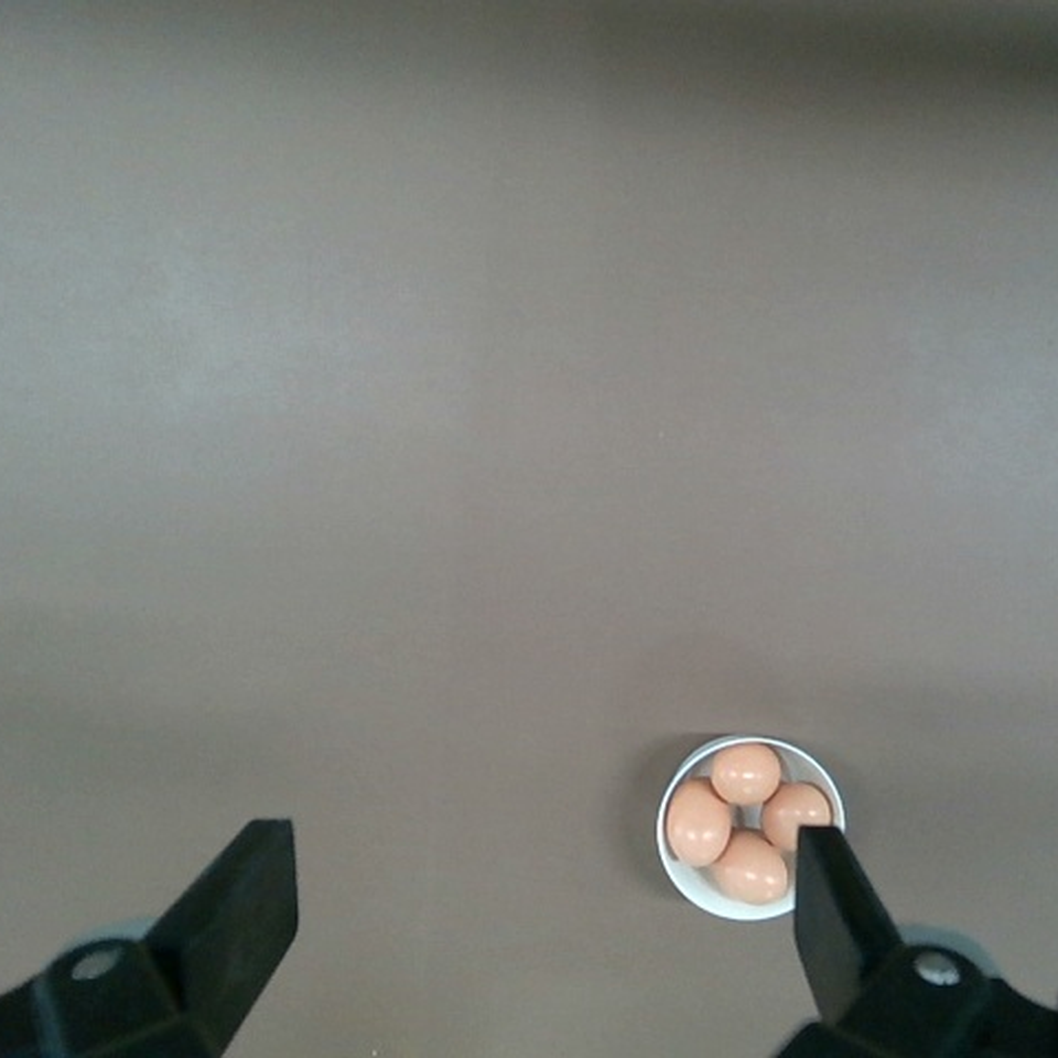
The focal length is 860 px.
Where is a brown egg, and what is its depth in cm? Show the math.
Pixel: (796, 805)
Endpoints: (766, 833), (822, 793)
Size in pixels = sqrt((822 - 766)^2 + (833 - 793)^2) = 69 px
Real size: about 4.4 cm
Depth = focal length * real size / size in pixels = 860 * 4.4 / 69 = 54.8 cm
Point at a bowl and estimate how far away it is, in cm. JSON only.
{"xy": [695, 882], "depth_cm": 53.8}
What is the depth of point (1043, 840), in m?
0.580
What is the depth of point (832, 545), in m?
0.564
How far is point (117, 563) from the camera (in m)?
0.558
